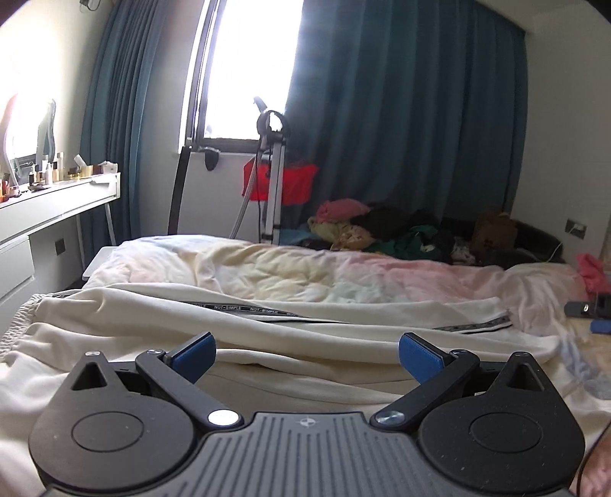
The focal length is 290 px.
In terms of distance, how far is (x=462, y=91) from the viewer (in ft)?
4.892

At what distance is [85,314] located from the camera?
29.8 centimetres

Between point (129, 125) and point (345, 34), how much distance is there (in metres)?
1.634

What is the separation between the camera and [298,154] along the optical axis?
67.17 inches

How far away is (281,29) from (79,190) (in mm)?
1696

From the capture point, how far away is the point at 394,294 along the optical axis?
0.619m

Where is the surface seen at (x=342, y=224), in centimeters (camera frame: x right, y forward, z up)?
(19.5, 157.1, 23.1)

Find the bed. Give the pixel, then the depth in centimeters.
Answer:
(344,275), 66.9 centimeters

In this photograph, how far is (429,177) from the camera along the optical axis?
1.737 m

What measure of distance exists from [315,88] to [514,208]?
1.698m

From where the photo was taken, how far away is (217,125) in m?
1.795

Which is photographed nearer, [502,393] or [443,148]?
[502,393]

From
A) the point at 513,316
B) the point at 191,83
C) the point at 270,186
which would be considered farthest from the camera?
the point at 191,83

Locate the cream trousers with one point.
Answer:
(267, 329)

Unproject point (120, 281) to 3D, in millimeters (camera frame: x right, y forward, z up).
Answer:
(-353, 450, -28)

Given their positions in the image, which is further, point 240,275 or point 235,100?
point 235,100

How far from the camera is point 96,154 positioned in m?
1.522

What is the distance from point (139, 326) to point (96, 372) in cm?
26.3

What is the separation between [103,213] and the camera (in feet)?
5.267
